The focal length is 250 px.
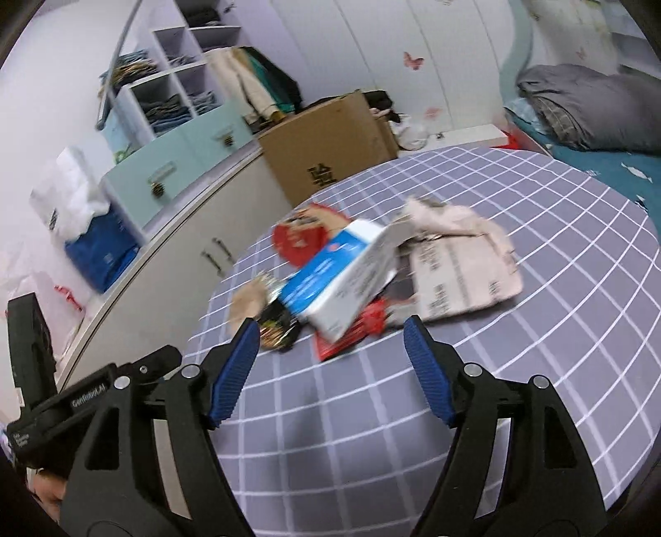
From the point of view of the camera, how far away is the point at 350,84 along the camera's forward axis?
1342 millimetres

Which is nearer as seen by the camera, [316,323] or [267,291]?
[316,323]

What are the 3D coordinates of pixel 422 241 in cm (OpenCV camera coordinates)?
(8.2, -1.2, 22.3)

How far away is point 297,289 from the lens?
227mm

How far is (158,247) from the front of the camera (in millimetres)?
645

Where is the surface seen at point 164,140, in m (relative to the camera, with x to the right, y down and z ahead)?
(-0.634, -0.431, 0.740)

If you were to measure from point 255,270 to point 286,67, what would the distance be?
1534 millimetres

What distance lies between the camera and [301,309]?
0.700 feet

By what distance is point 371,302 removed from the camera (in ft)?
0.637

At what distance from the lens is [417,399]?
13.8cm

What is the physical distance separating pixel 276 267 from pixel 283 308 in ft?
0.373

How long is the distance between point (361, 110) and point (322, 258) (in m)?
0.973

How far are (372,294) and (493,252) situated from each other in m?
0.104

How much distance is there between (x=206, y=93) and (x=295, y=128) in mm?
578

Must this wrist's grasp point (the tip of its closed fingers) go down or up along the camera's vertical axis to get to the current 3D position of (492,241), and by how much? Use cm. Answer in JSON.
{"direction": "up", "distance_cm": 4.8}

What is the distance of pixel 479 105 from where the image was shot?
1.173 meters

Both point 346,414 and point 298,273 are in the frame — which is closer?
point 346,414

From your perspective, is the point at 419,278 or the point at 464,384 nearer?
the point at 464,384

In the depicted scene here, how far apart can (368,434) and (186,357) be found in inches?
9.77

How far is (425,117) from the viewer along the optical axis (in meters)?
1.354

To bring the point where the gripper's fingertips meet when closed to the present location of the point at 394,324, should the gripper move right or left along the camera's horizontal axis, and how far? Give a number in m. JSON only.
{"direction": "right", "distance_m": 0.046}

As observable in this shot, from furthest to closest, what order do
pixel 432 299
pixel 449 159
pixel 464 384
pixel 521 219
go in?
1. pixel 449 159
2. pixel 521 219
3. pixel 432 299
4. pixel 464 384

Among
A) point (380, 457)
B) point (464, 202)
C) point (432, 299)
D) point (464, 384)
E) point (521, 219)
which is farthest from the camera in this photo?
point (464, 202)

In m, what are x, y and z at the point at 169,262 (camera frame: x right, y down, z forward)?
(-0.502, 0.024, 0.672)

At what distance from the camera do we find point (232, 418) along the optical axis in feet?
0.578

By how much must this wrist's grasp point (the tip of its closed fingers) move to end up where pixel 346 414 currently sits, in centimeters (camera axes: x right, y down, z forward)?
(0.9, 7.3, 2.0)

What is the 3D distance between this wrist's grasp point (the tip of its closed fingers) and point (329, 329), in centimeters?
3.7
